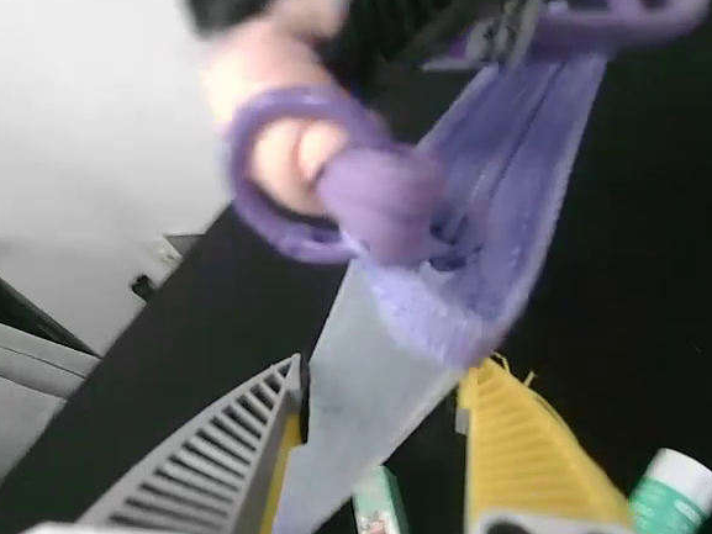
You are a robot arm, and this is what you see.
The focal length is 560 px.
Determine the additional camera distance of the spot at pixel [275, 336] over the green glue stick @ [678, 495]. (in mm)
Roughly 186 mm.

What is the range offset of the small eraser @ [378, 519] behind the spot at pixel [257, 417] (mm)?
Roughly 143 mm.

Would the spot at pixel [710, 410] be farther from the viewpoint than the spot at pixel [618, 286]?
No.

